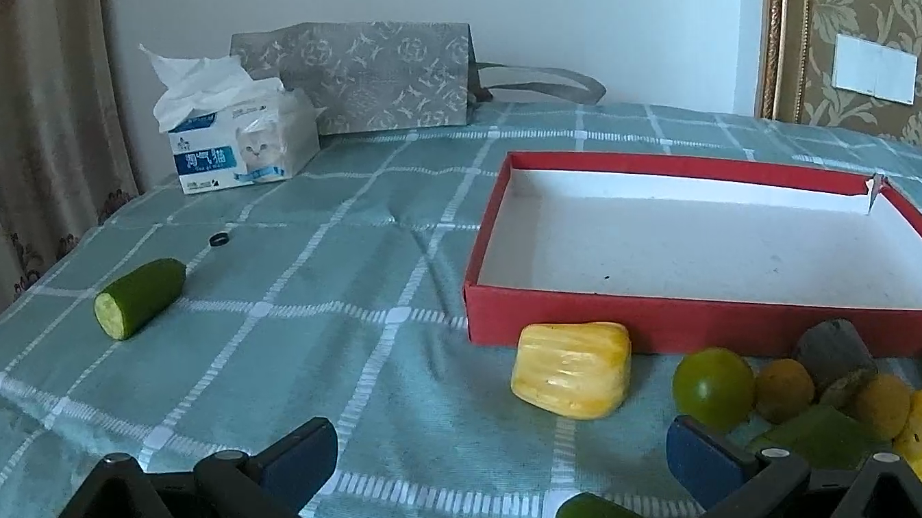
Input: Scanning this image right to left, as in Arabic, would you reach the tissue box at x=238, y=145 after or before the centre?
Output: after
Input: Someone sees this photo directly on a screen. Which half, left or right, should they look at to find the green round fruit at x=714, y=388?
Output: right
